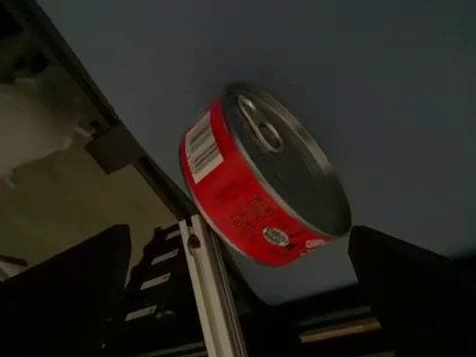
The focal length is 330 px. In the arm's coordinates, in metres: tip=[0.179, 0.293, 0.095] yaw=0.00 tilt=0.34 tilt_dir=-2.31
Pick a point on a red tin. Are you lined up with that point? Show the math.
Red tin: pixel (262, 180)
Going straight down, the gripper lands at: (250, 209)
Error right in the picture: about 0.003 m
Error up in the picture: about 0.012 m
Picture right, in the arm's axes = (cos(yaw), sin(yaw)) = (cos(0.00), sin(0.00)) = (1.000, 0.000)
Picture up, in the arm's axes = (-sin(yaw), cos(yaw)) = (0.000, 1.000)
Move = error right * picture right + error up * picture up = 0.003 * (1.000, 0.000) + 0.012 * (0.000, 1.000) = (0.003, 0.012) m
Target = tip + move = (0.179, 0.293) + (0.003, 0.012) = (0.182, 0.305) m
Length of the move = sqrt(0.003^2 + 0.012^2) = 0.012 m
Lined up (within 0.02 m)? 0.012 < 0.02, so yes
